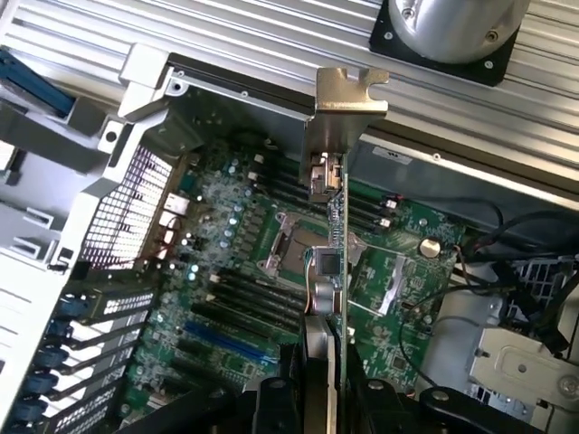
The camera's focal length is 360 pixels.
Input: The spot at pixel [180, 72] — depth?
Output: approximately 0.256 meters
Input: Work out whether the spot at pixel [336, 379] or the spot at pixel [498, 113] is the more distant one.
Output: the spot at pixel [498, 113]
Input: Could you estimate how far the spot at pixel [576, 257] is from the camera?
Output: approximately 0.295 meters
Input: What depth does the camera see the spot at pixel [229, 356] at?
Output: approximately 0.375 meters
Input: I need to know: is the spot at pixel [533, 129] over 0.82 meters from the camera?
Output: no
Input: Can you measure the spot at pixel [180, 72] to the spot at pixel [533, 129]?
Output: approximately 0.383 meters
